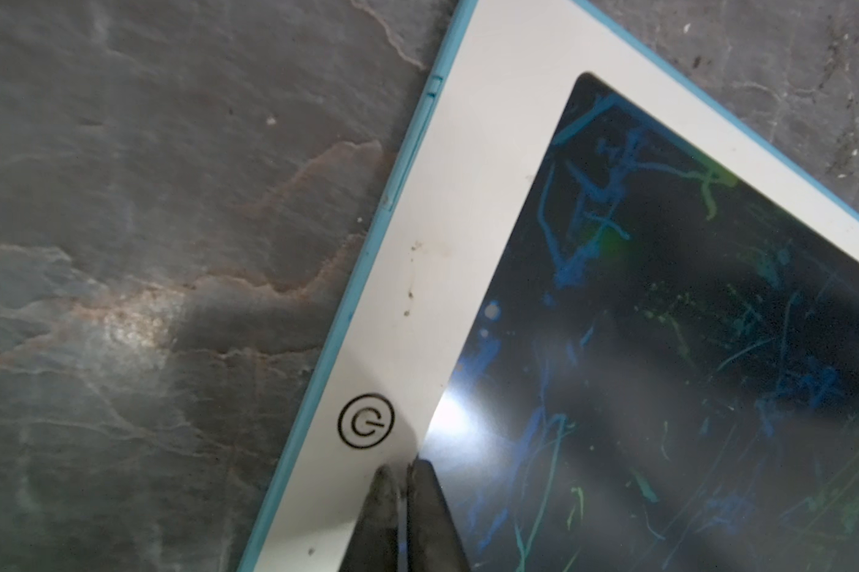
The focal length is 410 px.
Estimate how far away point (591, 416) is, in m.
0.11
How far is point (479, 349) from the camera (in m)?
0.10
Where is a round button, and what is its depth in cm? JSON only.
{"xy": [368, 415], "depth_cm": 9.2}
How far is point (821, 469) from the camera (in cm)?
14.0
